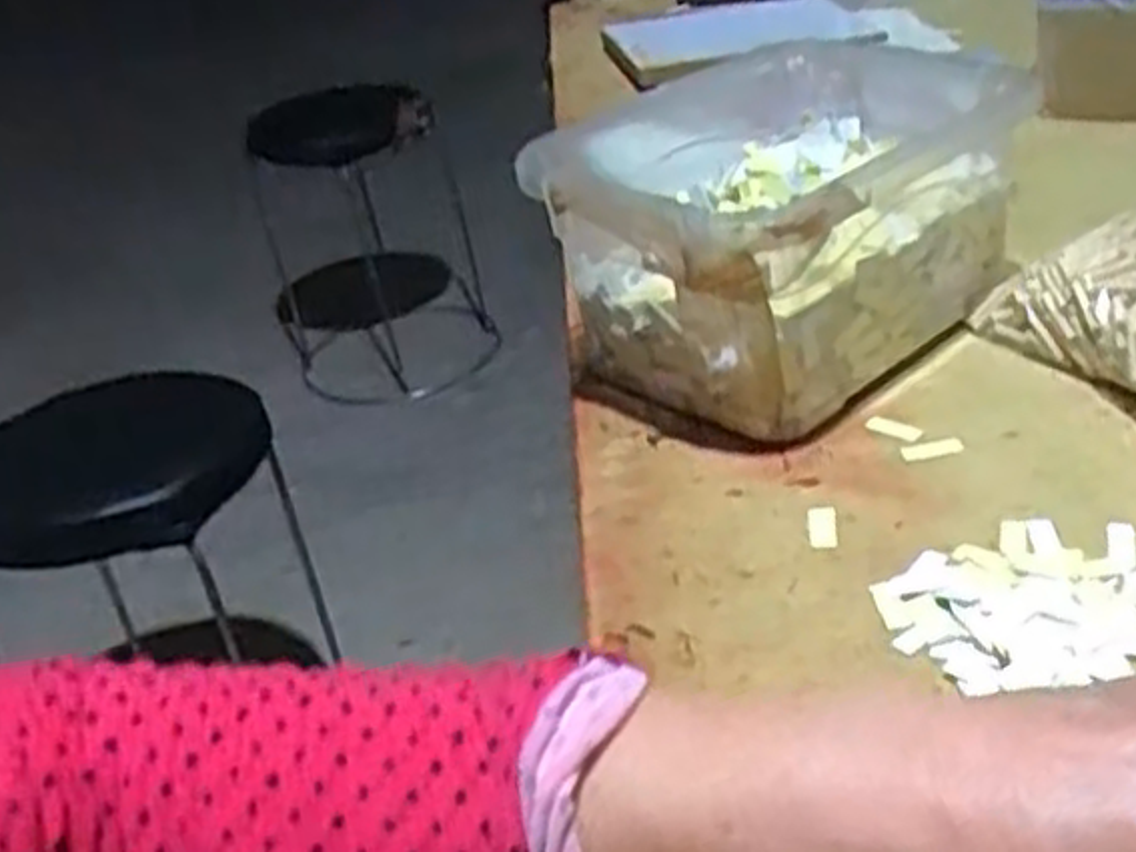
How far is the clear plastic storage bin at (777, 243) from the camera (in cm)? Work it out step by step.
Endpoints: (517, 184), (1010, 184)
True size ≈ 26.5 cm
Apparent size = 1010 - 517 = 493 px
Focal length ≈ 1300 px
Depth = focal length · true size / apparent size = 1300 · 26.5 / 493 = 69.9 cm
